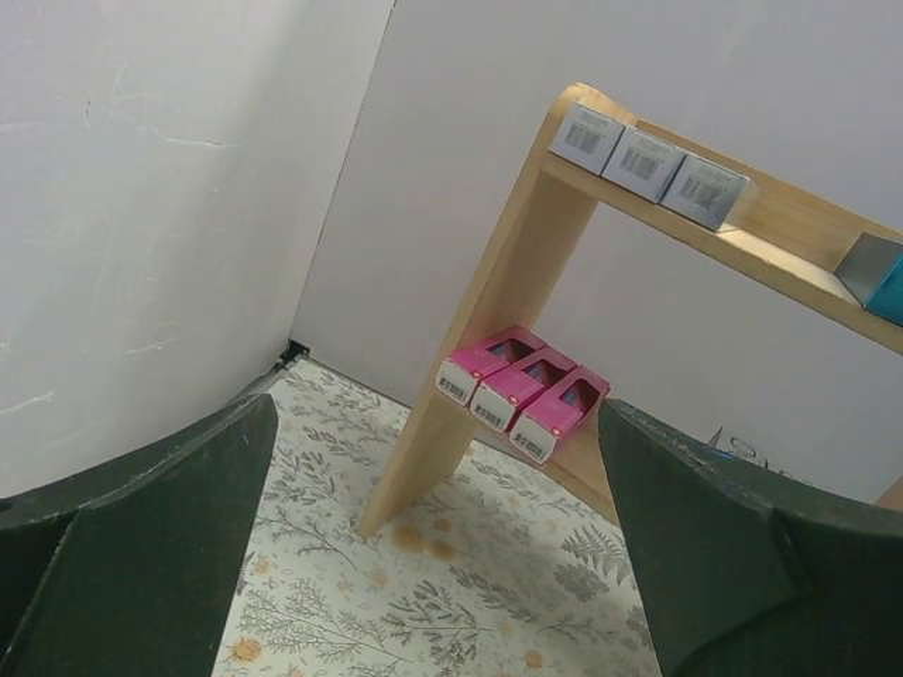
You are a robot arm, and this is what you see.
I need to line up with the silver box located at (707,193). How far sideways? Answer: It's 17.5 centimetres right.
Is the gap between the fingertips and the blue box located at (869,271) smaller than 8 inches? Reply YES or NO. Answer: NO
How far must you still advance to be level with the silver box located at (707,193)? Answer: About 22.5 centimetres along the axis.
